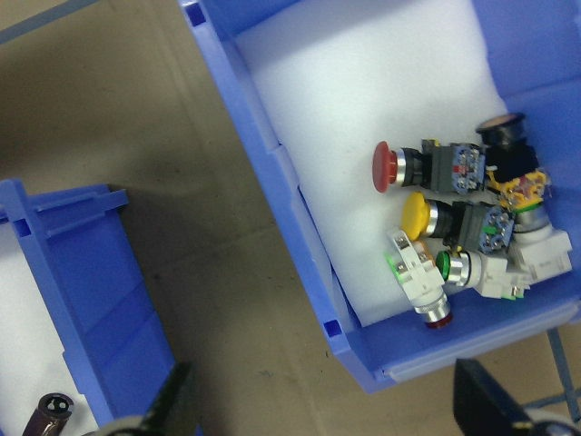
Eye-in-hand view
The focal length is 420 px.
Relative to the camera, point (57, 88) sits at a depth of 0.360 m.
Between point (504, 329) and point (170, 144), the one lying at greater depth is point (170, 144).
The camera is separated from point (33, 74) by 0.359 m.
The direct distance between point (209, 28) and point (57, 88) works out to 0.210 m.
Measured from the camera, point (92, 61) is 0.355 m away.
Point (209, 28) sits 0.223 m from the camera.
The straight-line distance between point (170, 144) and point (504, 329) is 0.306 m.
